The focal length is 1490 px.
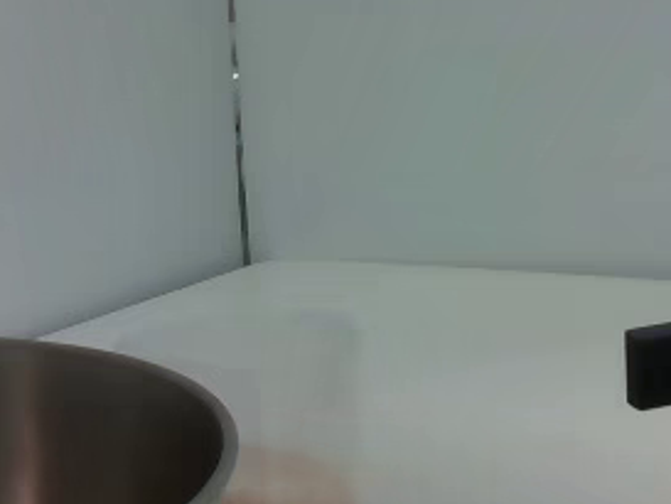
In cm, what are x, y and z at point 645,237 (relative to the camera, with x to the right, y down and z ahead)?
(17.1, -0.9, 86.5)

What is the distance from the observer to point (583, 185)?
0.871m

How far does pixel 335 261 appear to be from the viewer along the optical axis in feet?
3.143

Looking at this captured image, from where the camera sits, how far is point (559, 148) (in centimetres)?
87.1

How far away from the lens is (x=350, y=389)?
2.189 feet

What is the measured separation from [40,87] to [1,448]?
439 mm

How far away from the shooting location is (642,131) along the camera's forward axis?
0.846 m

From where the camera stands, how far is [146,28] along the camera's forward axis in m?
0.859

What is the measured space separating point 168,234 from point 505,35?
0.230 meters

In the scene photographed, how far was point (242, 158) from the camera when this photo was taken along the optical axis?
962 millimetres

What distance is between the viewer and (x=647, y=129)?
2.768ft

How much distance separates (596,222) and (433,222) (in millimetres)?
99

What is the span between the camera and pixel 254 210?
975mm

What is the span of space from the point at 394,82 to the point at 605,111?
0.421 feet

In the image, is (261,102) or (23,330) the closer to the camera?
(23,330)

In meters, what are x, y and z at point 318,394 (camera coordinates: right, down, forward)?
(-0.008, 0.062, 0.659)

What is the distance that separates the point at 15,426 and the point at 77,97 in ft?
1.513

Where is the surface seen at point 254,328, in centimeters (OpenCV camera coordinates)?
(-4.3, 4.1, 79.8)

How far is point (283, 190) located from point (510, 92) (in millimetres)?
169
